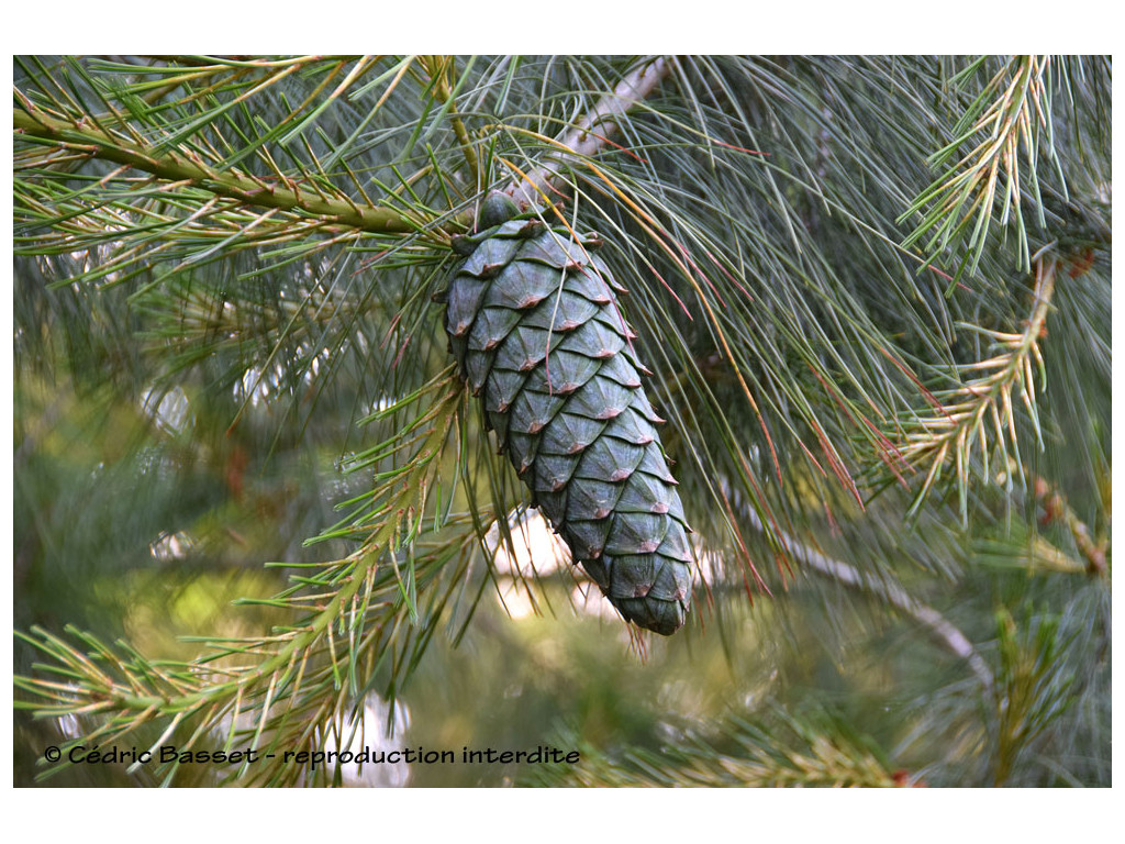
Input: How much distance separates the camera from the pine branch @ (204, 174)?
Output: about 38 centimetres
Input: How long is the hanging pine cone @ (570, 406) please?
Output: about 13 centimetres
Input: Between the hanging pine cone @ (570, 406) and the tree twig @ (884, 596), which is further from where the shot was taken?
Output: the tree twig
